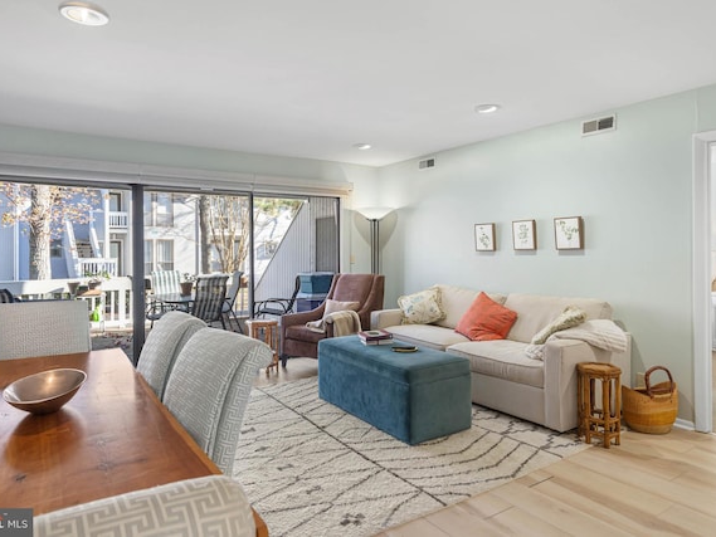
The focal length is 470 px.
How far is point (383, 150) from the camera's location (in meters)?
5.30

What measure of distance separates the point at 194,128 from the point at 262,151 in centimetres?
108

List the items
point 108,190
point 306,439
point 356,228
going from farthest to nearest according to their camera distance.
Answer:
point 356,228 > point 108,190 > point 306,439

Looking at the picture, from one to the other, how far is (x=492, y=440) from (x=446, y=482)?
706 millimetres

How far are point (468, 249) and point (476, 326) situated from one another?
1.09 meters

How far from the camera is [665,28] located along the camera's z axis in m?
2.45

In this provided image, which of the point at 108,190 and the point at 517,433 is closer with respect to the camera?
the point at 517,433

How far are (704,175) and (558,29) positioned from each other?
5.70 feet

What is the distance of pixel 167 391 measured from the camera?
1.62m

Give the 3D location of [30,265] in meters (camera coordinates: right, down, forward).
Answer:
(-3.12, -0.03, 4.39)

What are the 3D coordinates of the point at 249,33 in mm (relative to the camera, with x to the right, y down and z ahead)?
(-569, -1238, 2446)

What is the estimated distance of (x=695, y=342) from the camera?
3.35 meters

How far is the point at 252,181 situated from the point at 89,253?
5.98 feet

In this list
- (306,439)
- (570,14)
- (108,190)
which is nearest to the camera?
(570,14)

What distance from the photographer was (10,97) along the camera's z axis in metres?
3.33

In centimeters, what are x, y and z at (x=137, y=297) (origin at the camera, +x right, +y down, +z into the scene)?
(-227, 30, 478)

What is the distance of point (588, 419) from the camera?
3.11 meters

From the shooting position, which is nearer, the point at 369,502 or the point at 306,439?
the point at 369,502

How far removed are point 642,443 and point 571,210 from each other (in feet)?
6.32

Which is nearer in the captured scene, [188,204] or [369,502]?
[369,502]

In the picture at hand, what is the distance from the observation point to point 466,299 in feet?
15.7

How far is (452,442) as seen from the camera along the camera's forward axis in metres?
3.10

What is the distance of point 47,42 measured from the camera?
248 centimetres
